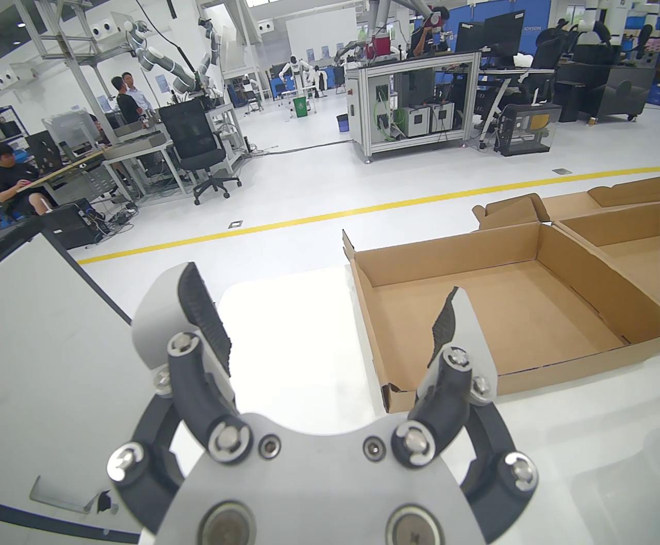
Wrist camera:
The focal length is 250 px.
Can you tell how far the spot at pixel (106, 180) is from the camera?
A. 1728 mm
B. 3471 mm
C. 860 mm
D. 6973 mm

B

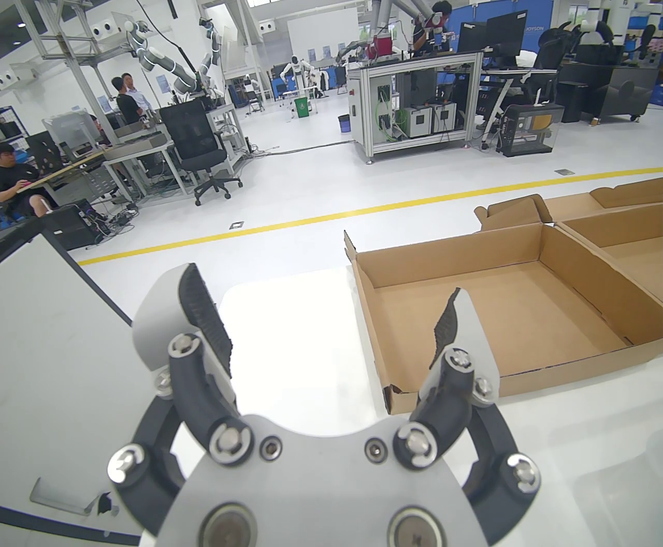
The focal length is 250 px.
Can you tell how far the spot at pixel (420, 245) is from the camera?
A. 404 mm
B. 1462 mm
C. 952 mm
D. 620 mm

A

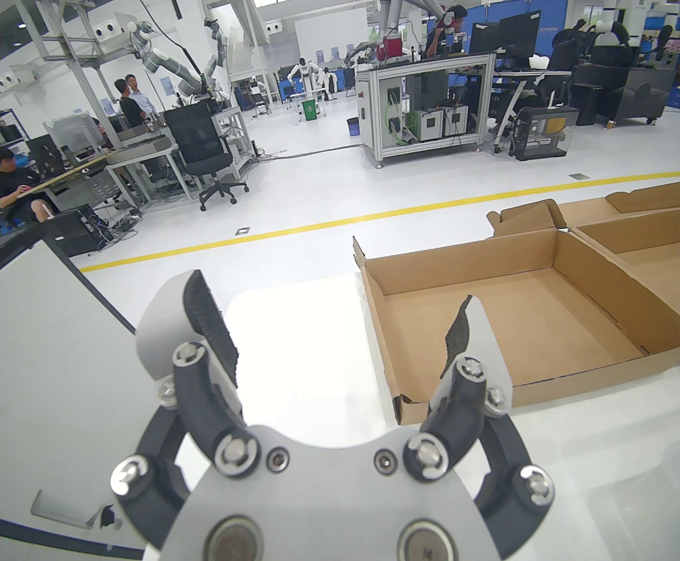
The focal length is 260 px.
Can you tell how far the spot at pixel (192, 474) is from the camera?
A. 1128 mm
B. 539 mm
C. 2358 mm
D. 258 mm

D

